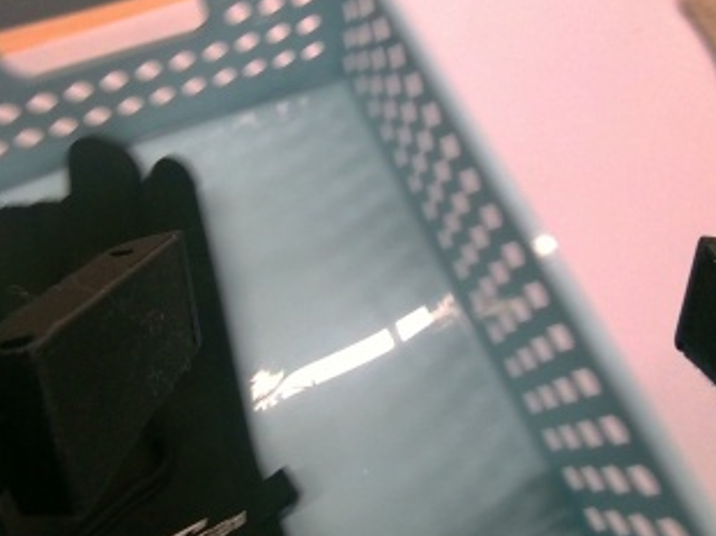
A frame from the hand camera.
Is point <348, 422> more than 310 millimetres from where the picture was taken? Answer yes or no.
no
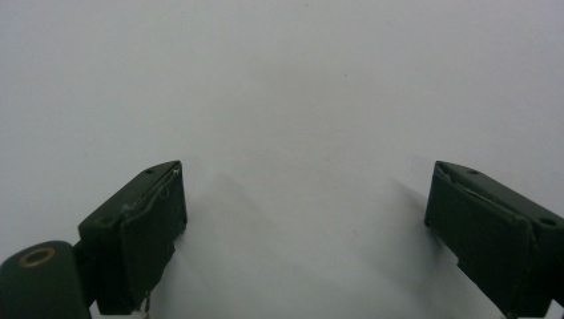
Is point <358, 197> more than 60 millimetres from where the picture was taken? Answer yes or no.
yes
